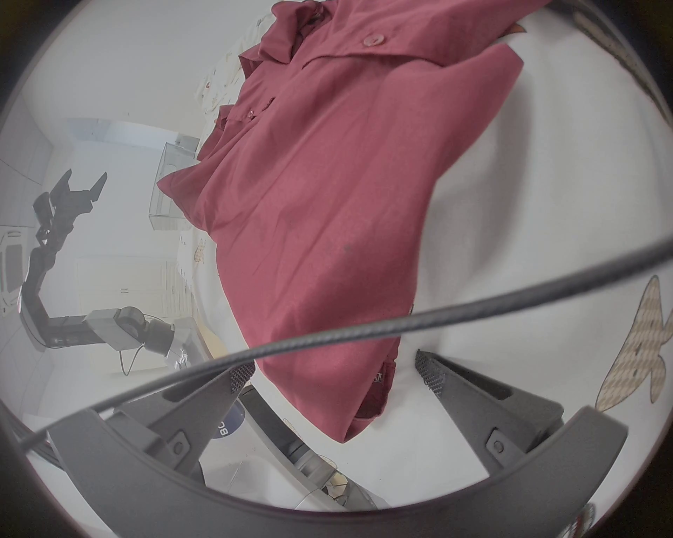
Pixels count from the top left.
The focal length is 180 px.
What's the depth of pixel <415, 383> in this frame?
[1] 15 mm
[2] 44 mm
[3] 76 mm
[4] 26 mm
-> [3] 76 mm
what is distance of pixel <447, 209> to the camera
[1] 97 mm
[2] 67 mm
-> [2] 67 mm
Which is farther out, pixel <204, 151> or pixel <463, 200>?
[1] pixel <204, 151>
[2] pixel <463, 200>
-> [1] pixel <204, 151>
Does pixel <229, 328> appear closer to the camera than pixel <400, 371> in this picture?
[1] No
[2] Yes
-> [1] No
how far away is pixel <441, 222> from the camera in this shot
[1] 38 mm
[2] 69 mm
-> [2] 69 mm
